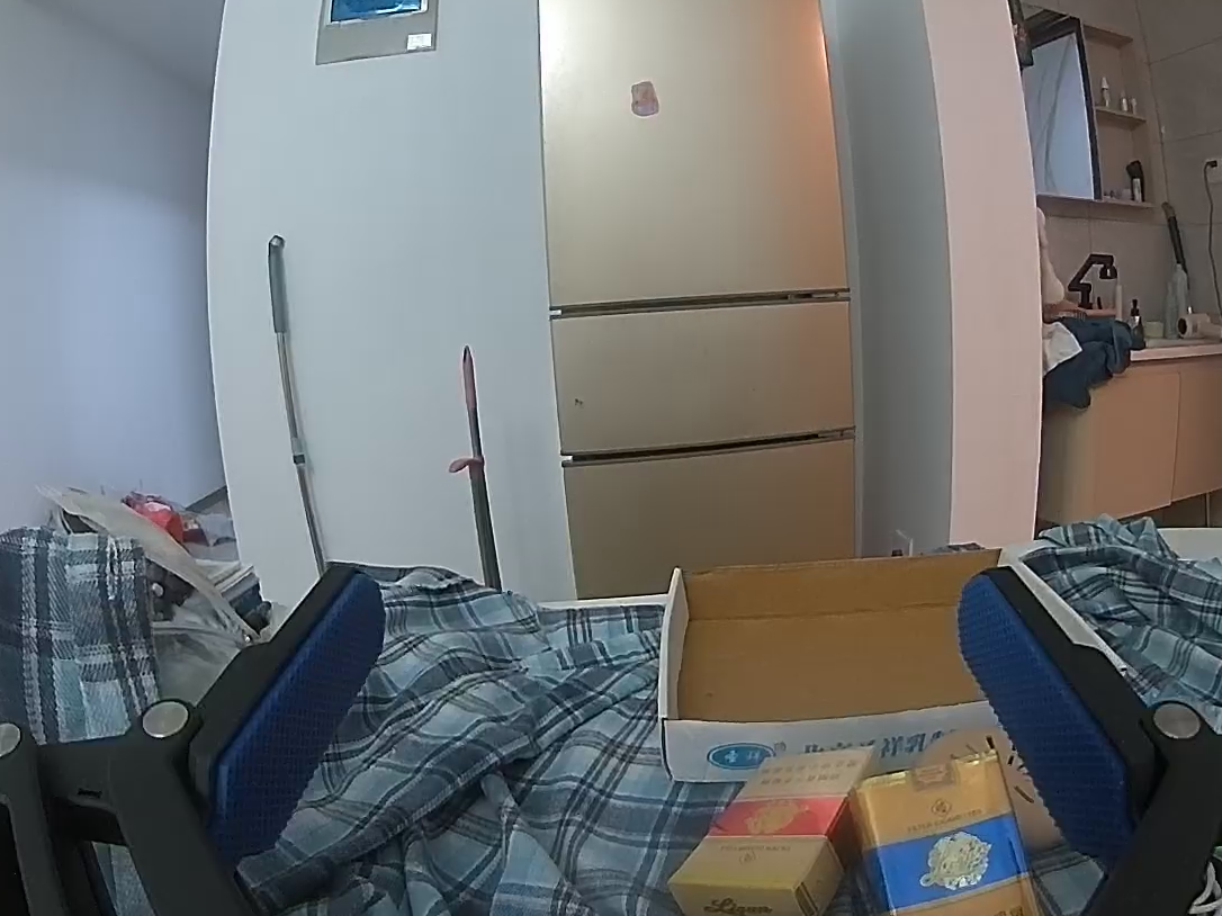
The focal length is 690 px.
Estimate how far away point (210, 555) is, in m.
2.509
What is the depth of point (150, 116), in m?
2.590
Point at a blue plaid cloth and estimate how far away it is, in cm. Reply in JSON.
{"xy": [464, 878], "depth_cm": 22.0}
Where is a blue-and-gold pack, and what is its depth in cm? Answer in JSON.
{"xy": [945, 868], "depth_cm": 17.4}
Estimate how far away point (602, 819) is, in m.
0.269
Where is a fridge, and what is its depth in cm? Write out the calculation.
Position in the image: (689, 131)
Edge pixels: (548, 242), (841, 230)
Apparent size = √((841 − 548)² + (242 − 230)²) = 293 px
True size ≈ 51.5 cm
Depth = focal length × true size ÷ apparent size = 690 × 51.5 ÷ 293 = 121.3 cm
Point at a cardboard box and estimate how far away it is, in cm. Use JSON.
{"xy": [771, 858], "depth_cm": 20.2}
